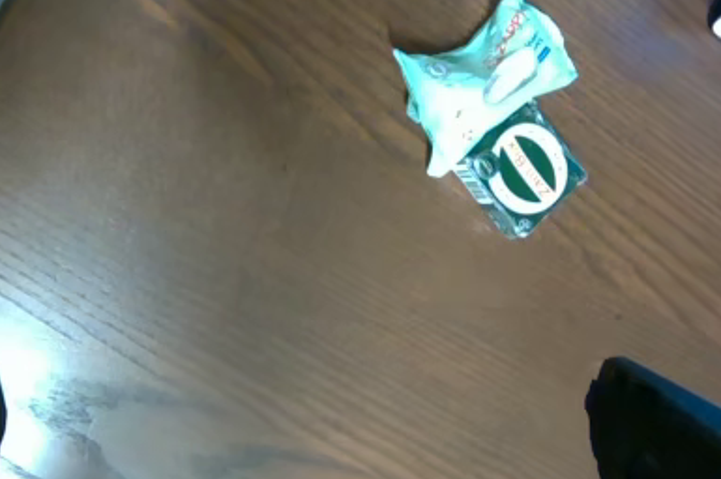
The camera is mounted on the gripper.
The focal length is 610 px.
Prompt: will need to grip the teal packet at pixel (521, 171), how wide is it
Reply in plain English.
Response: Somewhere near 6.5 cm.

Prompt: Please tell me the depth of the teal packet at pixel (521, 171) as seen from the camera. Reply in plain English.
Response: It's roughly 37.5 cm from the lens.

